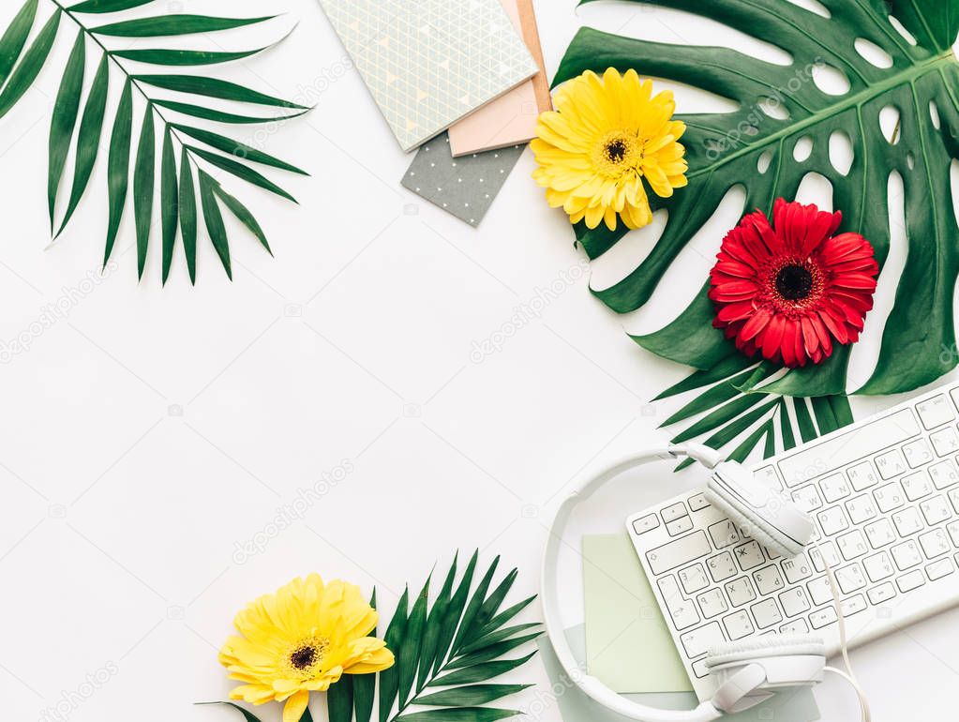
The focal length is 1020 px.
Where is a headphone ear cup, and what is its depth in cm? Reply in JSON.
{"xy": [752, 522], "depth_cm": 60.7}
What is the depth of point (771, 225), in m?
0.674
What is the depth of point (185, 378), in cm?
67.9
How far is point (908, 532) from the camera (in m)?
0.654
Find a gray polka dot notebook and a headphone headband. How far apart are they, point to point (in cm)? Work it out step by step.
Gray polka dot notebook: at (460, 177), depth ≈ 68.4 cm
Headphone headband: at (554, 610), depth ≈ 66.5 cm
Gap across the image ≈ 29.1 cm
Depth gap = 68.4 - 66.5 = 1.9 cm
Total distance = √(gap across the image² + depth gap²) = √(29.1² + 1.9²) = 29.2 cm
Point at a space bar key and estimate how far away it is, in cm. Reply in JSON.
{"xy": [848, 447], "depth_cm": 66.0}
